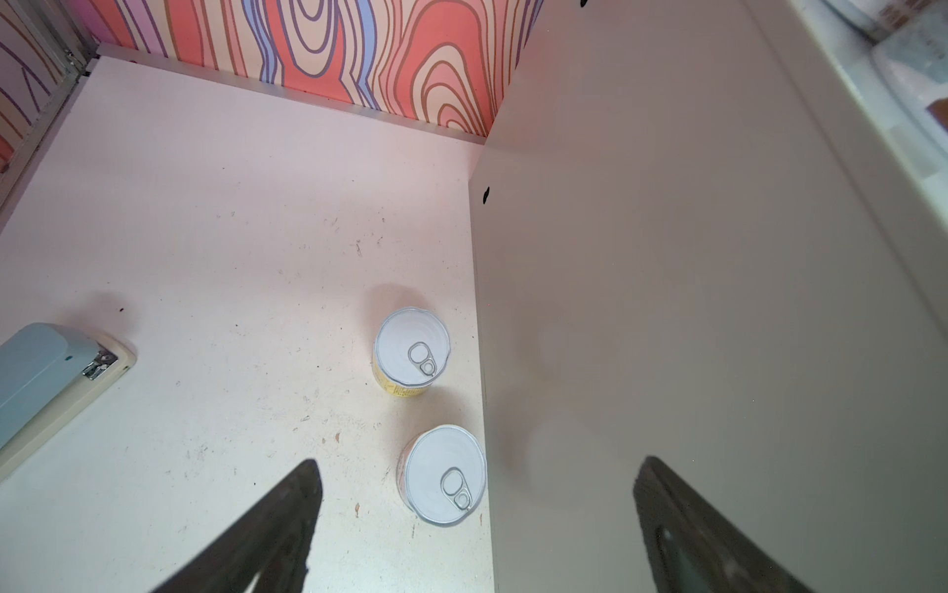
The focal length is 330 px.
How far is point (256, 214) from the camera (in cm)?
38.4
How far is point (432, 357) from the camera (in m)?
0.324
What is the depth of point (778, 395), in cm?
11.5
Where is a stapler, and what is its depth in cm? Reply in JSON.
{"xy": [94, 359], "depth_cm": 27.9}
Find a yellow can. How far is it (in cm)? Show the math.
Location: (413, 340)
Edge pixels: (375, 341), (446, 364)
Apparent size = √((446 − 375)² + (364 − 341)²) = 75 px
True size ≈ 7.0 cm
Depth = focal length × true size / apparent size = 330 × 7.0 / 75 = 30.8 cm
